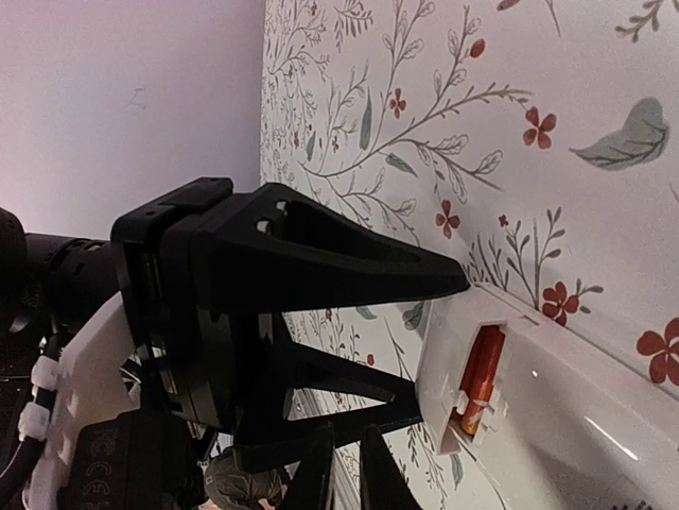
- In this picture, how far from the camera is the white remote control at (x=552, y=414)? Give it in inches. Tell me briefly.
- The depth of the white remote control at (x=552, y=414) is 2.8 in.
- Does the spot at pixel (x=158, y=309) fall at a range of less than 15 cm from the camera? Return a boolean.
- true
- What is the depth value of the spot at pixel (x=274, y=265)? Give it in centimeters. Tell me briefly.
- Seen from the camera, the spot at pixel (x=274, y=265) lies at a depth of 9.0 cm.
